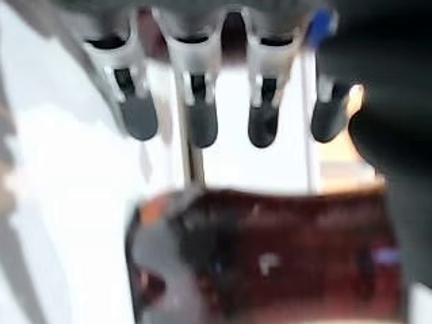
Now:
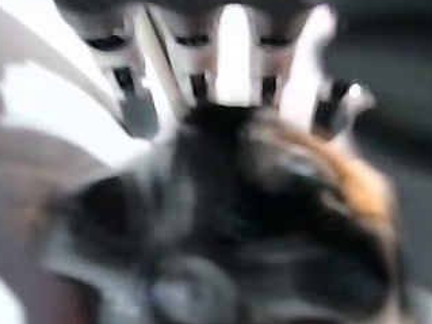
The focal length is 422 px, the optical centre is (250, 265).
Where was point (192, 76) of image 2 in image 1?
on the gripper
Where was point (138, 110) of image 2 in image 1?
on the gripper
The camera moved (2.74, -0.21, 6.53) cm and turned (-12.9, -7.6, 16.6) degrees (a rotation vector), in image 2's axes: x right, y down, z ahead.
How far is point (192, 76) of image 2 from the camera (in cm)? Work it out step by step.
Same point in image 1: it moves with the camera, so can't triangulate
Depth by eye ≈ 12.6 cm
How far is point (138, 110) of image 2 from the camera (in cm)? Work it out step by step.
Same point in image 1: it moves with the camera, so can't triangulate
Depth by eye ≈ 12.7 cm
